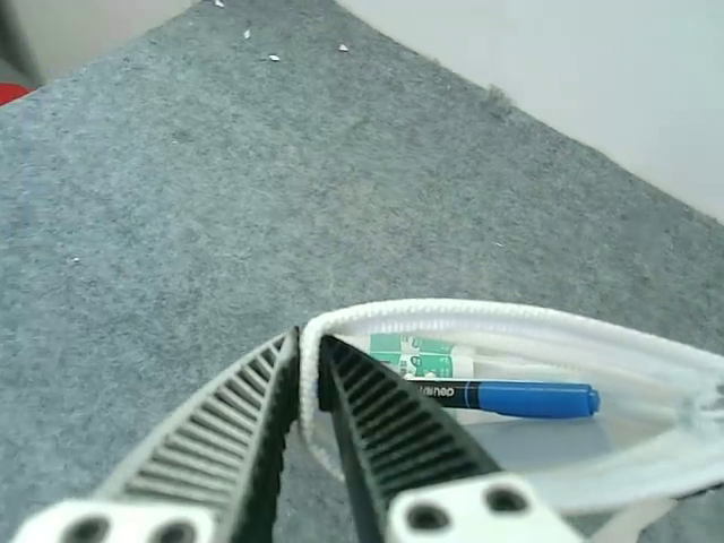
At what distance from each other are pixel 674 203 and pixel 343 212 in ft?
0.835

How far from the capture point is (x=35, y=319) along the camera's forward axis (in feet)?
0.972

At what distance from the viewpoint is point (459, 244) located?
0.349 m

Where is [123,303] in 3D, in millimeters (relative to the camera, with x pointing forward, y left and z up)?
(307, 142, -17)

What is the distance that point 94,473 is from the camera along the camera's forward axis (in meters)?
0.261

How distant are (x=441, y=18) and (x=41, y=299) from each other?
36.0cm

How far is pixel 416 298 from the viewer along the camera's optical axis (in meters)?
0.326

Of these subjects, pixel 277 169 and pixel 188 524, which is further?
pixel 277 169

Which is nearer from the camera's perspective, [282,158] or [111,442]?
[111,442]

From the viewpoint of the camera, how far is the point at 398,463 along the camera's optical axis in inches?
3.41

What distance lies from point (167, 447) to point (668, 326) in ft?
1.109

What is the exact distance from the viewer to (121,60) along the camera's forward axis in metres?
0.401

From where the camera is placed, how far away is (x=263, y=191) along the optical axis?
1.165 ft

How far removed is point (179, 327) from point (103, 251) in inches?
2.87

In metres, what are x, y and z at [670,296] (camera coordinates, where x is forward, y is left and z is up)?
(0.344, -0.209, -0.014)

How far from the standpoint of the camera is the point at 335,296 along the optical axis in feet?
1.056

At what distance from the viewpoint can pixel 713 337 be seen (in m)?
0.332

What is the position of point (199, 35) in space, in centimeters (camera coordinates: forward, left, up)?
(42.1, 13.2, 19.7)

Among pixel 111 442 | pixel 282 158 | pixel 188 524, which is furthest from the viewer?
pixel 282 158

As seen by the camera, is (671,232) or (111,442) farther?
(671,232)

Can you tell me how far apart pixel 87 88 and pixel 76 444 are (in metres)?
0.262

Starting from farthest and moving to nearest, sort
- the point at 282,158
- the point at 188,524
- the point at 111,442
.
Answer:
the point at 282,158 > the point at 111,442 > the point at 188,524

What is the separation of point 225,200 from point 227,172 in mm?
25
